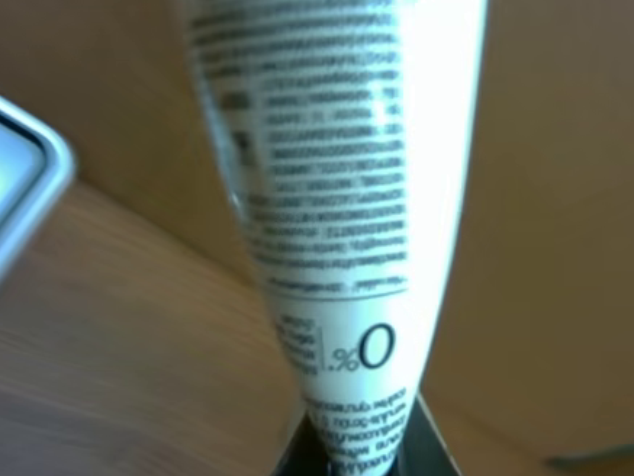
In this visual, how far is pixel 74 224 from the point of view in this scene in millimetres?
362

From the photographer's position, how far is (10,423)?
284mm

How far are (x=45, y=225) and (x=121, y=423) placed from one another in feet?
0.48

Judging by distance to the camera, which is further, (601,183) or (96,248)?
(96,248)

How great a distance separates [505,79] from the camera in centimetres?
27.0

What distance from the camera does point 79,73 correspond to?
0.32 meters

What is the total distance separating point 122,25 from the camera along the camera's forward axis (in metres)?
0.29

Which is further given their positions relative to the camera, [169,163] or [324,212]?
[169,163]

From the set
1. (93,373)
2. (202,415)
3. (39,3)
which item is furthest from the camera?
(202,415)

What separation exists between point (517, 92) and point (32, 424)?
13.68 inches

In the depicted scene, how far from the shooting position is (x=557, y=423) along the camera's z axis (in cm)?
56.2

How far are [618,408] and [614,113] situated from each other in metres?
0.41

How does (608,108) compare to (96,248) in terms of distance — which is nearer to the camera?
(608,108)

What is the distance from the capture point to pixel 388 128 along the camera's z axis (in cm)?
5.6

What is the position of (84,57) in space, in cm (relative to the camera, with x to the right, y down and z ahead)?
(-14.5, -11.4, 31.1)

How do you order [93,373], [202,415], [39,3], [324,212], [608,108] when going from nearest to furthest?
1. [324,212]
2. [608,108]
3. [39,3]
4. [93,373]
5. [202,415]

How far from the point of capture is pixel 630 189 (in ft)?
1.01

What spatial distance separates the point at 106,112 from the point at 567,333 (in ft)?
1.42

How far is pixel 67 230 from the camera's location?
35.7 centimetres

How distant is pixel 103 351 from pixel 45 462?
0.236ft

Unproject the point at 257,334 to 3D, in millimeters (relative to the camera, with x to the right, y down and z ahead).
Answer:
(-51, 85, 423)

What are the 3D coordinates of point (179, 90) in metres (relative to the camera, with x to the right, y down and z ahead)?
(-0.088, -0.095, 0.315)

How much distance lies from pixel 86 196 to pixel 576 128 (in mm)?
355
